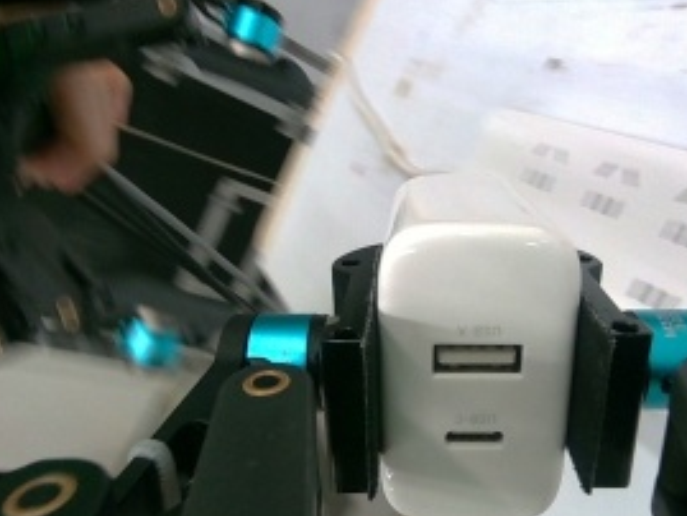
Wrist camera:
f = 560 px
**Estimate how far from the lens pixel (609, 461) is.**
78 millimetres

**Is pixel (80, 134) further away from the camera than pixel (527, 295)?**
yes

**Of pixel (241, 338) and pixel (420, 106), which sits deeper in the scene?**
pixel (420, 106)

